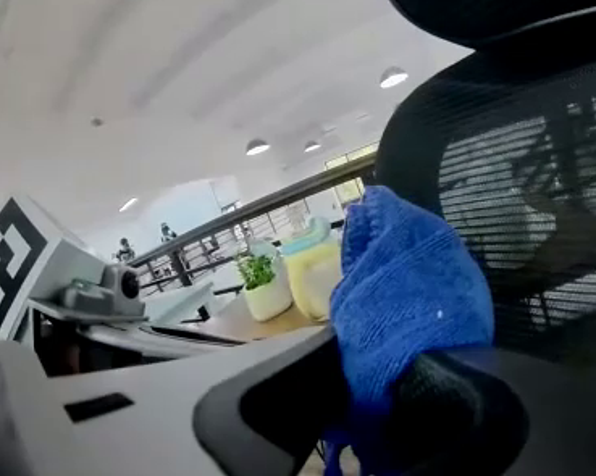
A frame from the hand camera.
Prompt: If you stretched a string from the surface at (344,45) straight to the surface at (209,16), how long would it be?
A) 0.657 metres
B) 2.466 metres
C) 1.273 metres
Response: B

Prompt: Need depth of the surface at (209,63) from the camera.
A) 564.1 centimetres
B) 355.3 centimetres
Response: B

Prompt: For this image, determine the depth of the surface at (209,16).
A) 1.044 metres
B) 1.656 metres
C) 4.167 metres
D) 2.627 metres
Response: D

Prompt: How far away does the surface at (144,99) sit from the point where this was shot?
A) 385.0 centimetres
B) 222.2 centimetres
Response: A

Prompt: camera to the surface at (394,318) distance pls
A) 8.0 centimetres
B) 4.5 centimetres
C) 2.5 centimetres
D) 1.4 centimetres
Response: A

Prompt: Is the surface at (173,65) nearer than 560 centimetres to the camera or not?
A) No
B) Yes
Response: B

